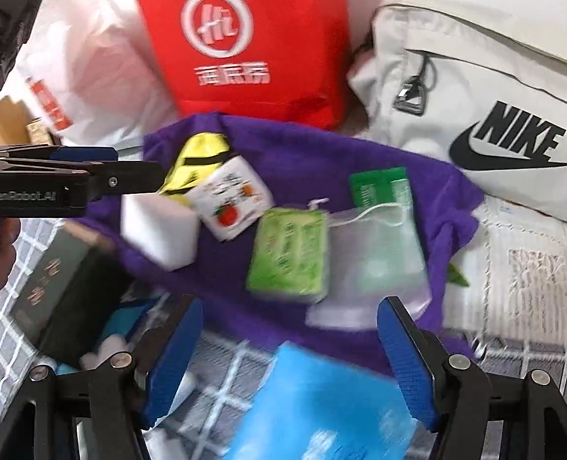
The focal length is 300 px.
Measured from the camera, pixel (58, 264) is 8.5 in away.
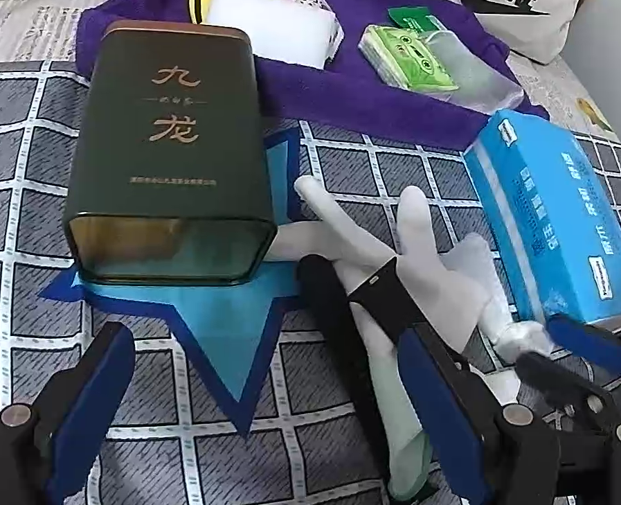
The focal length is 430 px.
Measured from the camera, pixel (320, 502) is 6.4 in away.
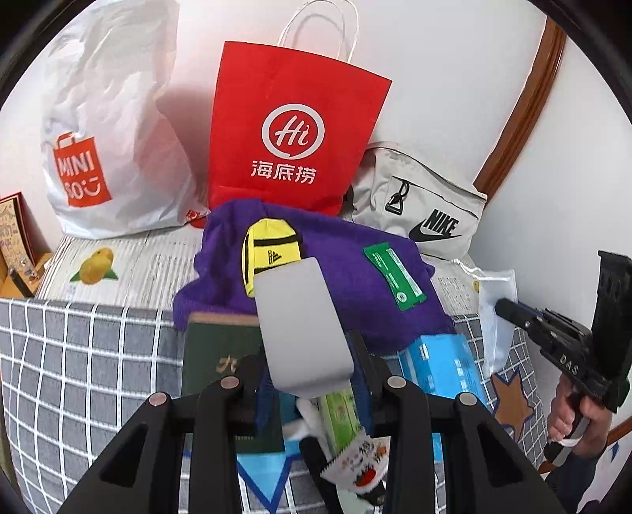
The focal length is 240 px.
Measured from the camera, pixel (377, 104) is 10.6 in away.
